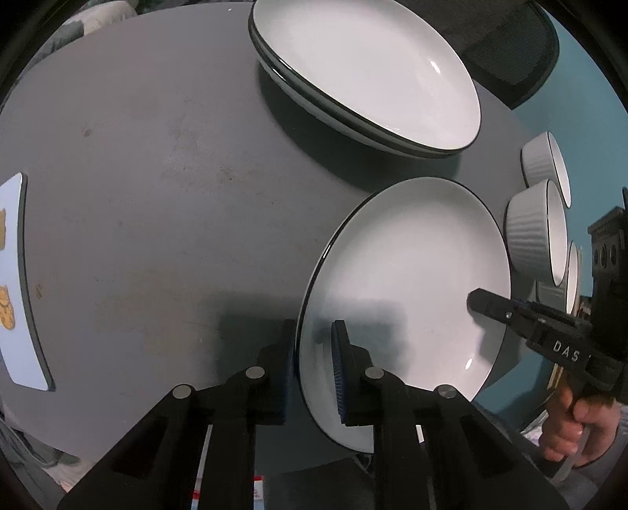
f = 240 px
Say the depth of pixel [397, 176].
14.9 cm
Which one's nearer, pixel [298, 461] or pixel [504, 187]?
pixel [298, 461]
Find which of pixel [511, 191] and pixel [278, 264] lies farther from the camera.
pixel [511, 191]
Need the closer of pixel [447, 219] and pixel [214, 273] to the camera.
pixel [214, 273]
